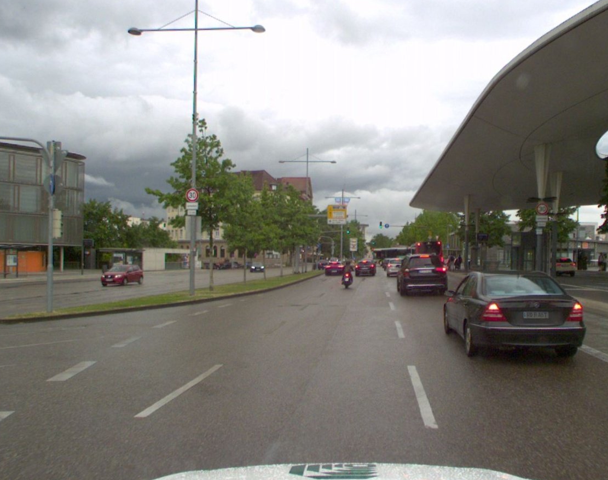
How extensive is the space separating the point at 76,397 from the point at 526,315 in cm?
599

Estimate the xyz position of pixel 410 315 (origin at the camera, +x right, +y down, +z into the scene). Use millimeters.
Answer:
(3051, 2154, 14892)

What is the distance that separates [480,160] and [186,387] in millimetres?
28949

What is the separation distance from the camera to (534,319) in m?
7.34

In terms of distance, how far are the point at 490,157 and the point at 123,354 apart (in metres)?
26.6

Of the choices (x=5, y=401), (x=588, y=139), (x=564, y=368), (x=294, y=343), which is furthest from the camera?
(x=588, y=139)

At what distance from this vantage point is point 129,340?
36.1 ft

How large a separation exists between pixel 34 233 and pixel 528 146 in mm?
53037

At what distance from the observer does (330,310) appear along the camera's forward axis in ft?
56.6

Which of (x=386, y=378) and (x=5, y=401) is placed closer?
(x=5, y=401)

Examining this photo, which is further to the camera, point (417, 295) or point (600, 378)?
point (417, 295)

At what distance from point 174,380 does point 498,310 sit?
4.69 metres

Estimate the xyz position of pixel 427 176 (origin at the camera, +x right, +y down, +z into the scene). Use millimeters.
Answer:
(10108, -5028, 43179)

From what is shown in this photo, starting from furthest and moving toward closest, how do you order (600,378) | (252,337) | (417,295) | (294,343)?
(417,295) > (252,337) > (294,343) > (600,378)

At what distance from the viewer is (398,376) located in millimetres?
7143

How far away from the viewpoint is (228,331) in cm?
1238

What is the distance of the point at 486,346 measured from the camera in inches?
298

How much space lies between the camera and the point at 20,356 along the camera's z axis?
9345 millimetres

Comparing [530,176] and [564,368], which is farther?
[530,176]

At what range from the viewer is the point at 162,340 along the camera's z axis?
11049 millimetres

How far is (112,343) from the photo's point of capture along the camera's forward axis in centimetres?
1069

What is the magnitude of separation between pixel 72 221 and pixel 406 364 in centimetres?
6123

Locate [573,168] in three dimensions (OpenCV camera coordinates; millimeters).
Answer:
(17587, -4582, 34106)
